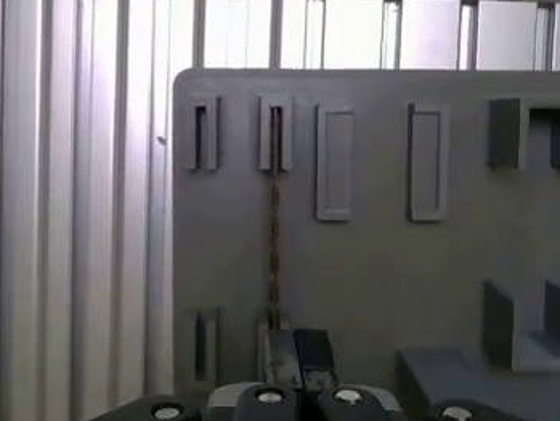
Q1. Give me the depth of pixel <45, 288>.
A1. 13.2 in.

Q2. What's the camera's distance to pixel <504, 400>?
A2. 13.7 in.

Q3. How far from the camera would you say pixel <198, 20> is?
A3. 12.6 in.

Q4. Quick check: how far is pixel <24, 69> from pixel <148, 42>?
A4. 2.6 in.

Q5. What's the range from the camera to pixel <24, 69>?
A5. 12.5 in.

Q6. Estimate depth: pixel <352, 55>.
A6. 12.8 in.

